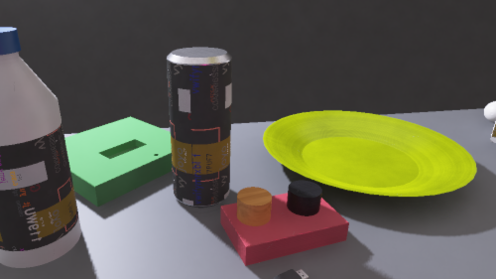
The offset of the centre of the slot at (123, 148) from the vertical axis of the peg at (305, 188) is 0.199 m.
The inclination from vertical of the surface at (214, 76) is 0°.
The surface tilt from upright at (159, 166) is 0°.
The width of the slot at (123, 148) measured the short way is 0.022 m.
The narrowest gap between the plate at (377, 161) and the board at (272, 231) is 0.008 m.
